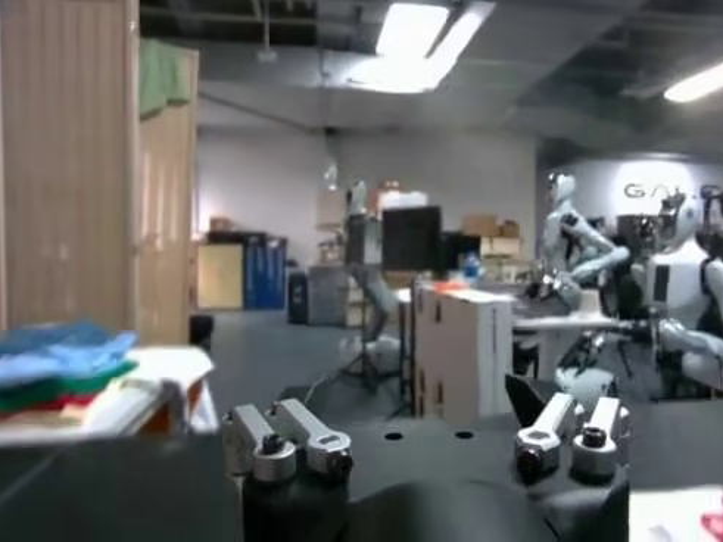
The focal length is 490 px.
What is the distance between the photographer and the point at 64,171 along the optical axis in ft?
6.68

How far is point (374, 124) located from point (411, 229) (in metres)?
5.23

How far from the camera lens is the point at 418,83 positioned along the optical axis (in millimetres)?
6150

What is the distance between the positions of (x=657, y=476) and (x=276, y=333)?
5.48m

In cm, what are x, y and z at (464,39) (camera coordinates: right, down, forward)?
(115.3, -258.3, 530.1)

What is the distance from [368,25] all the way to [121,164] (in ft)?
13.95

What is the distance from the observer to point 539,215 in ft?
23.74

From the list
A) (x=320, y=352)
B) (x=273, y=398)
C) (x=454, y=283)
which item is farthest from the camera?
(x=320, y=352)

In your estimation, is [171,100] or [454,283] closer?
[454,283]

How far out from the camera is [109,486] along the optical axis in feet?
1.68

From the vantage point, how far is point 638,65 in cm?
588.0

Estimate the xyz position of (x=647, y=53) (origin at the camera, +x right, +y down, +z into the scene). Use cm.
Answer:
(345.7, -262.9, 555.2)

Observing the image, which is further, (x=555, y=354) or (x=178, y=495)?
(x=555, y=354)

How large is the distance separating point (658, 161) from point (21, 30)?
24.961 feet

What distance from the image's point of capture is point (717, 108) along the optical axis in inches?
260.89

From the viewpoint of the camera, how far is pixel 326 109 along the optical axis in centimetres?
695.4

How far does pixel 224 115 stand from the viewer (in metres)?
7.42

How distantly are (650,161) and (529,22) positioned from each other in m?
3.35

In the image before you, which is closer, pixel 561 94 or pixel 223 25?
pixel 223 25

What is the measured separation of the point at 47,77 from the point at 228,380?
8.103 ft

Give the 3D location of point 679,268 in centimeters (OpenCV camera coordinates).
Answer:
(135.1, -0.9, 193.9)

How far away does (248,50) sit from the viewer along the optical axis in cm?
610.9

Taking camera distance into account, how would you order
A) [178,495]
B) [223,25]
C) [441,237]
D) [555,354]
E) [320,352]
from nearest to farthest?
[178,495]
[555,354]
[441,237]
[320,352]
[223,25]
